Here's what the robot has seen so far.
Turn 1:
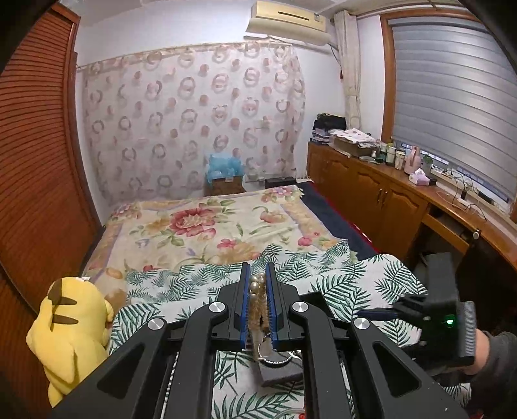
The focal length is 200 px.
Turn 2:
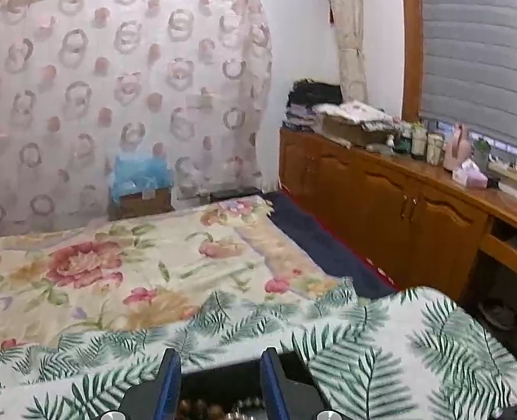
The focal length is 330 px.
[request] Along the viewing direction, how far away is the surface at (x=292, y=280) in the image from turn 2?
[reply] About 0.93 m from the camera.
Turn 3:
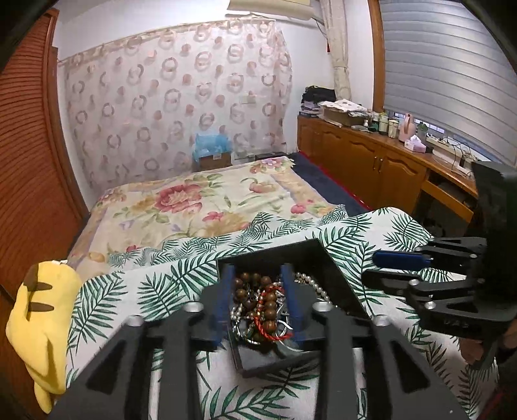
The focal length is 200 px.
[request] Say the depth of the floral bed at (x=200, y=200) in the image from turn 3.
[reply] The floral bed at (x=200, y=200) in the image from turn 3 sits about 0.99 m away.
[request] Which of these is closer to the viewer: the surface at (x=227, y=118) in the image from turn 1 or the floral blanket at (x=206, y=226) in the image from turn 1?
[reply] The floral blanket at (x=206, y=226) in the image from turn 1, it seems.
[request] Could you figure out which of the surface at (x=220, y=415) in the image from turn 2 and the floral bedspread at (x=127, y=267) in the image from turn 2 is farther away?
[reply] The floral bedspread at (x=127, y=267) in the image from turn 2 is deeper.
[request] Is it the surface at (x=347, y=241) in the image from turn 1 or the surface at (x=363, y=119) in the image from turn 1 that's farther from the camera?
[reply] The surface at (x=363, y=119) in the image from turn 1 is the more distant one.
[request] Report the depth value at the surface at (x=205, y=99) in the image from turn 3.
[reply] 1.60 m, roughly.
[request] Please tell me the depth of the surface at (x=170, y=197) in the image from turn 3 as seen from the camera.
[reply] Around 1.02 m.
